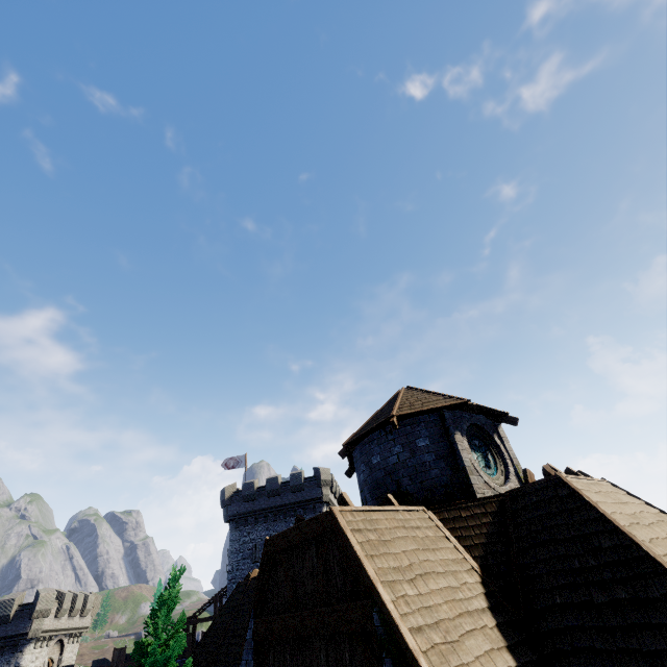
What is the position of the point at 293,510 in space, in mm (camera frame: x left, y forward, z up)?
(4015, 33375, -17678)

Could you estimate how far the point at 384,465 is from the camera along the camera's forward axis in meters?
10.6

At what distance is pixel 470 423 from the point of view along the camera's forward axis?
11.2m

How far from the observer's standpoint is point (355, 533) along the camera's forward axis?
22.1 ft

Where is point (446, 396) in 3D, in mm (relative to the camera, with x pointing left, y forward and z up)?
(-3918, 11555, -2185)

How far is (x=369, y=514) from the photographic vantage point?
24.6 feet

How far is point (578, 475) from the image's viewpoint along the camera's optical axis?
9.20 m

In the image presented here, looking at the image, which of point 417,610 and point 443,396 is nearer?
point 417,610

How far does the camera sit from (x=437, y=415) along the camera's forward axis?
10688 millimetres

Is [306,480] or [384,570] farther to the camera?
[306,480]

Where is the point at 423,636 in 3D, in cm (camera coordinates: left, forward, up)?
(-140, 520, -472)

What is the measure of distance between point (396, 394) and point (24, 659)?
137 ft

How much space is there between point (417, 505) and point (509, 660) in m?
4.03

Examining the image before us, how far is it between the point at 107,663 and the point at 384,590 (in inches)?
1800

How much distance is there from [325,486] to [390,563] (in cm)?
3006

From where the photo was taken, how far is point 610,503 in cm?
746

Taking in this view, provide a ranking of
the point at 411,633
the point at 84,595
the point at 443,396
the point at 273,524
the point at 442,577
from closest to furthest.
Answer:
the point at 411,633, the point at 442,577, the point at 443,396, the point at 273,524, the point at 84,595

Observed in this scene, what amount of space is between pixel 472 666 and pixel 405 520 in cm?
291

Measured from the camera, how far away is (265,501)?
112ft

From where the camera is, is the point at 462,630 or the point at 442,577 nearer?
the point at 462,630

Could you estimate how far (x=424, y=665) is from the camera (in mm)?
4719

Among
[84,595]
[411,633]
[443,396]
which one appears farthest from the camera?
[84,595]

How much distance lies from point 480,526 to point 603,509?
2595 millimetres
